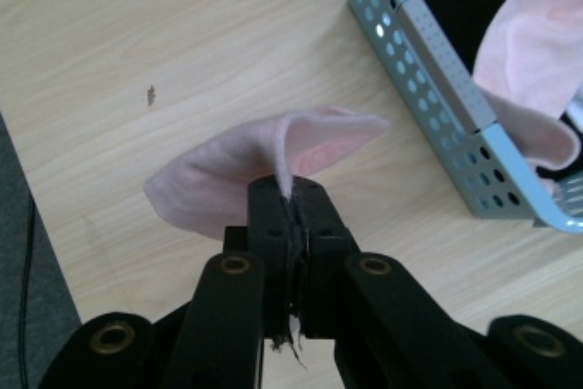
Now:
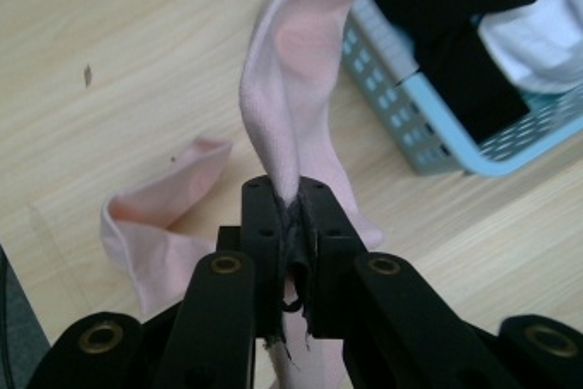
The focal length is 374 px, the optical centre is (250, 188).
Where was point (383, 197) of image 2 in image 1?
[437, 237]
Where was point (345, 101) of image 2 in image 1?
[405, 137]
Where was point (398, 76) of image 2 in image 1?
[476, 124]
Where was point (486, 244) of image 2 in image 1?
[542, 293]
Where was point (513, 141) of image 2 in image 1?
out of view
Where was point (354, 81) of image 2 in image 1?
[414, 118]
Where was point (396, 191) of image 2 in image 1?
[452, 231]
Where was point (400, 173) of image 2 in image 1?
[456, 214]
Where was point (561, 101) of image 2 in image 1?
out of view
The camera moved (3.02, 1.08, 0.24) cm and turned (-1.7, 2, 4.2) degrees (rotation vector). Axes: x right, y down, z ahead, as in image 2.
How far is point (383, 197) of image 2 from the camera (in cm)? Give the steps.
In image 1: (437, 237)
Lens distortion: small
Without the rotation = (437, 237) rotated by (1.7, -2, -4.2) degrees = (423, 212)
Disparity in x = 423 - 383 = 40 px
Pixels from centre = 423 - 250 = 173 px
Depth = (focal length × move right - pixels from centre × move ahead) / disparity = (374 × 3.02 - 173 × 0.24) / 40 = (1129.48 - 41.52) / 40 = 1087.96 / 40 = 27.2 cm
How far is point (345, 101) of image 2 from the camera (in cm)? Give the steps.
In image 1: (405, 137)
Lens distortion: small
Without the rotation = (405, 137) rotated by (1.7, -2, -4.2) degrees = (386, 116)
Disparity in x = 386 - 345 = 41 px
Pixels from centre = 386 - 250 = 136 px
Depth = (focal length × move right - pixels from centre × move ahead) / disparity = (374 × 3.02 - 136 × 0.24) / 41 = (1129.48 - 32.64) / 41 = 1096.84 / 41 = 26.8 cm
